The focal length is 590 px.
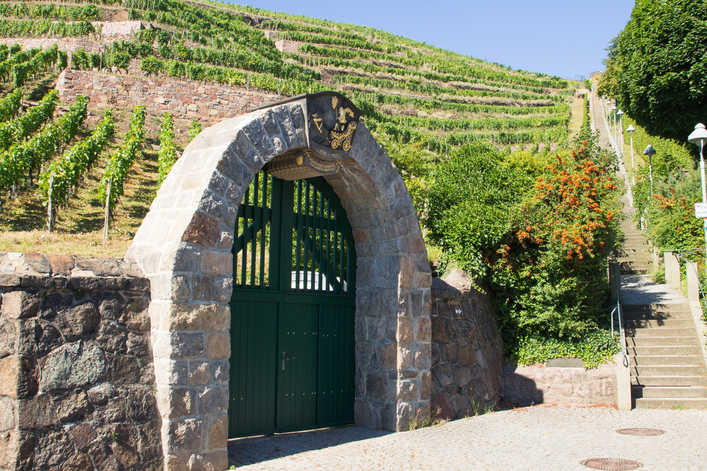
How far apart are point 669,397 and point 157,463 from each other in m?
8.42

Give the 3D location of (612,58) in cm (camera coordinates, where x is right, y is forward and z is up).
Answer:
(2044, 4540, 1400)

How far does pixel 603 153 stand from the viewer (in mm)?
13000

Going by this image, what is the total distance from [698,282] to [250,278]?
9115 millimetres

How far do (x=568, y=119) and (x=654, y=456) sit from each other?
48.0m

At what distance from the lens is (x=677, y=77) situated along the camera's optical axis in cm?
2048

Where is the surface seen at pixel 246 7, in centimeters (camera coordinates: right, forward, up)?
(-1401, 7721, 2985)

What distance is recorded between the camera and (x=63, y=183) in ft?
50.3

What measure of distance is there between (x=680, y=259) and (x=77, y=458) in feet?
51.8

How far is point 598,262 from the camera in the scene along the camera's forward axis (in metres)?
10.9

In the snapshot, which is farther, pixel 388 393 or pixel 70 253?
pixel 70 253

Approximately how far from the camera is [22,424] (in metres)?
4.55

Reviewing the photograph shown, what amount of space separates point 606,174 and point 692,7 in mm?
13443

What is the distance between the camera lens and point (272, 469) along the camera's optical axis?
19.2 ft

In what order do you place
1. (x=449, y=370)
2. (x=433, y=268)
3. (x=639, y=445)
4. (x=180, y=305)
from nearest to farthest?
(x=180, y=305)
(x=639, y=445)
(x=449, y=370)
(x=433, y=268)

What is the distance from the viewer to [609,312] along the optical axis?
11.8 m

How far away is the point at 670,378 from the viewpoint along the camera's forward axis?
10.1 meters

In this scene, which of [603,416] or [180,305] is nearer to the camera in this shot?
[180,305]

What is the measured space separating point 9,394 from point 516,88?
230 ft

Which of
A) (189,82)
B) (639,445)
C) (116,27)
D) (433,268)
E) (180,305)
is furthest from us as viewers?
(116,27)

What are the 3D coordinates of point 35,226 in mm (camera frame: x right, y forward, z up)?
(-7666, 14524, 221)

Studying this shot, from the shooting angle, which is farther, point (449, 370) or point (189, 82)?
point (189, 82)

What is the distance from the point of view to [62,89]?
28.5 m
